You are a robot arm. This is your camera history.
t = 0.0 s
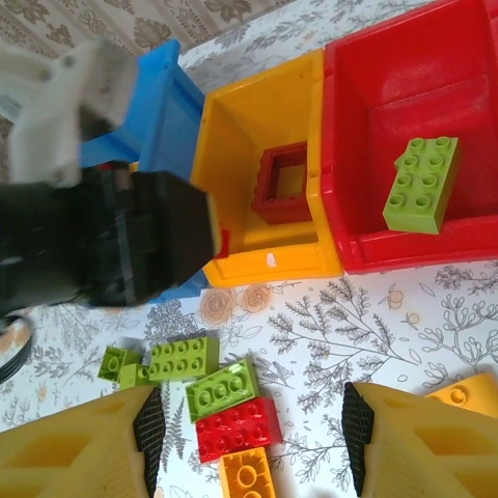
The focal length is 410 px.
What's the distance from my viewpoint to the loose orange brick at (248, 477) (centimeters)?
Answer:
27.7
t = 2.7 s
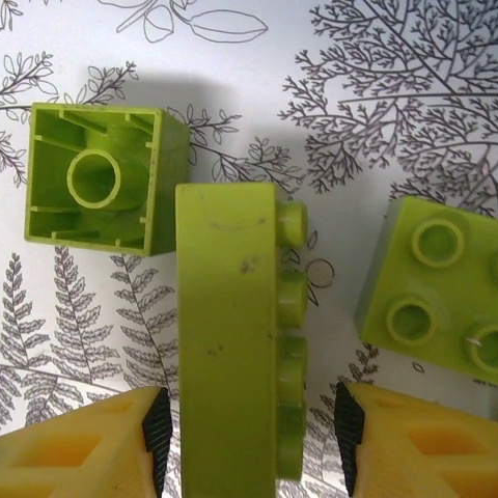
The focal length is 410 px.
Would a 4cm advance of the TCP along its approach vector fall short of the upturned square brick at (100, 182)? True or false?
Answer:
false
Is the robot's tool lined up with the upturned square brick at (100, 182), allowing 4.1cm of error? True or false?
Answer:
false
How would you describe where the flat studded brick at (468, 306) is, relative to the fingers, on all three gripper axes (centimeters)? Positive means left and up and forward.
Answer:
-4.2, 2.8, -0.3
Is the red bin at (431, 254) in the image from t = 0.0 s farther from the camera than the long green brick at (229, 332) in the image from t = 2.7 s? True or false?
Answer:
true
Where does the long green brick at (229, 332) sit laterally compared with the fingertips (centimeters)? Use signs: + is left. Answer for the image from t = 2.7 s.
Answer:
0.5
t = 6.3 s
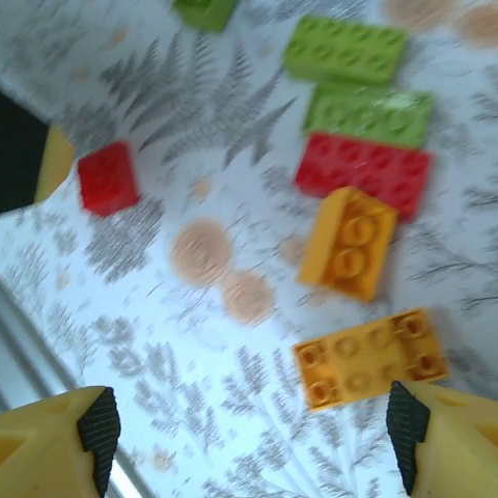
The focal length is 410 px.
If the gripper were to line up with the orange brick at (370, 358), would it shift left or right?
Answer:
right
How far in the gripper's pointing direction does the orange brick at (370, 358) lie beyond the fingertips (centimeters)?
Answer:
7.3
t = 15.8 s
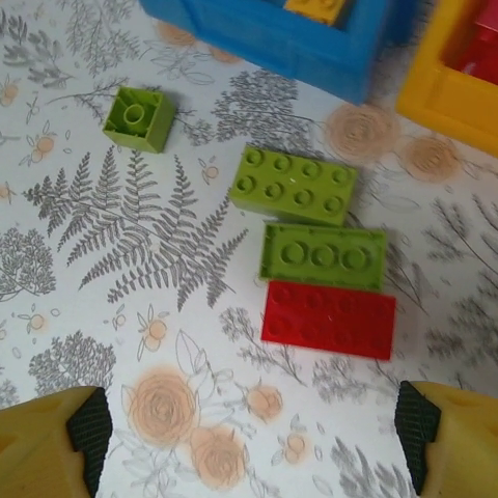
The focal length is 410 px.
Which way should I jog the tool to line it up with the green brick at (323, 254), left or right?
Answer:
right
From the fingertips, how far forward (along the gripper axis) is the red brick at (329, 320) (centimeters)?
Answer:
9.5
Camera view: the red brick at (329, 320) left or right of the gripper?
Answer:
right
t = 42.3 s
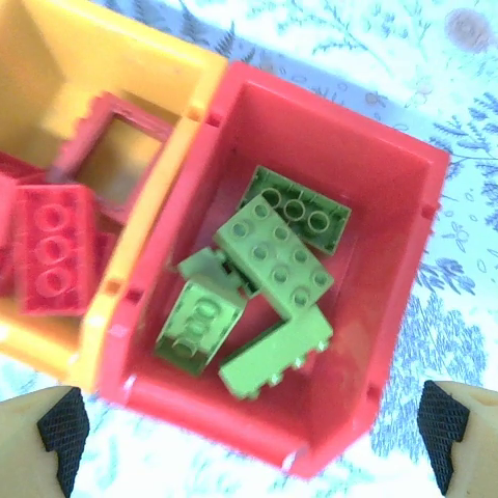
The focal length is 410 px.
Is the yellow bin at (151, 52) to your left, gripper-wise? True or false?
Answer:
true
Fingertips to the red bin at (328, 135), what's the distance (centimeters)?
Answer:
15.6
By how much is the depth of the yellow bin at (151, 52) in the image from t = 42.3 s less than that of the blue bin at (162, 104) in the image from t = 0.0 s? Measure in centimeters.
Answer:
16.3
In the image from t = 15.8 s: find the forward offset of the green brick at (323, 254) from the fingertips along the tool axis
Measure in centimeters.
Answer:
12.4
